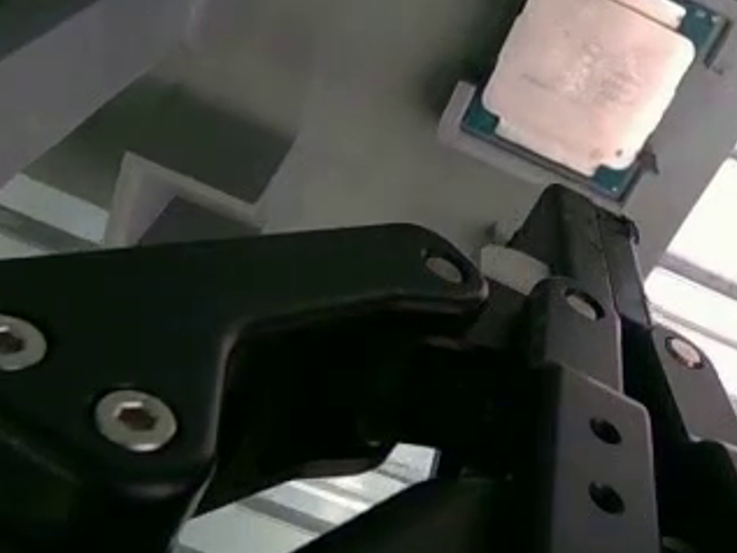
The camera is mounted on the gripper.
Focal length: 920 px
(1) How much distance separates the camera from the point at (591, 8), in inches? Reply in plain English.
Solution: The point at (591, 8) lies at roughly 8.4 in from the camera.
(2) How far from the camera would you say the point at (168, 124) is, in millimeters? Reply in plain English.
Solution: Relative to the camera, the point at (168, 124) sits at a depth of 268 mm.
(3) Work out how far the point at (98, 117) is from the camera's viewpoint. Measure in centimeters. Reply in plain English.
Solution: The distance from the camera to the point at (98, 117) is 27.0 cm.
